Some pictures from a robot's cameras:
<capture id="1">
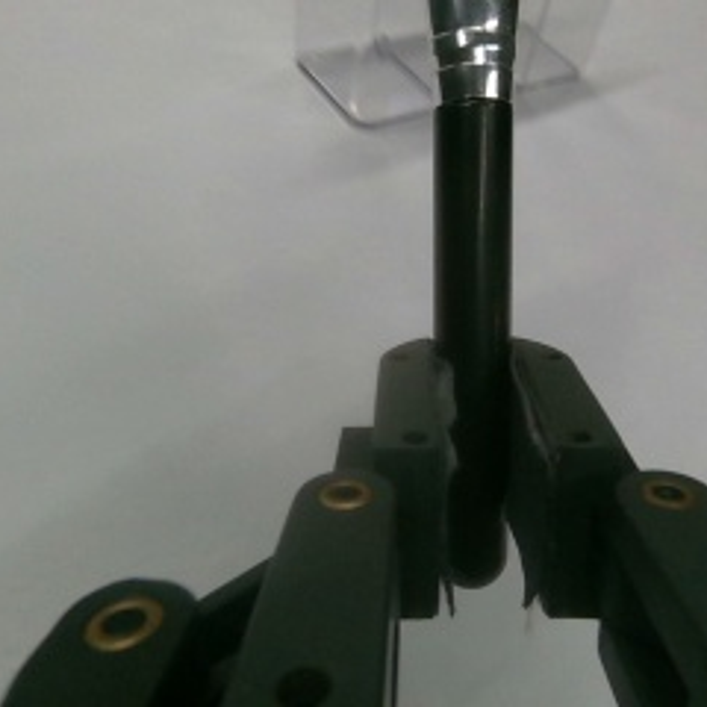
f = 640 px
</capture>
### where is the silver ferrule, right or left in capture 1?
right

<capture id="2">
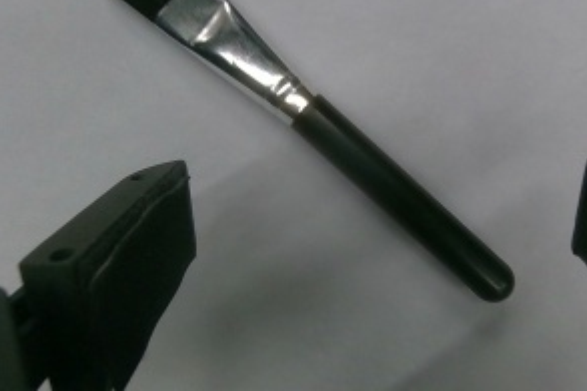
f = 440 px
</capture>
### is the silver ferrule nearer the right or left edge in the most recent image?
left

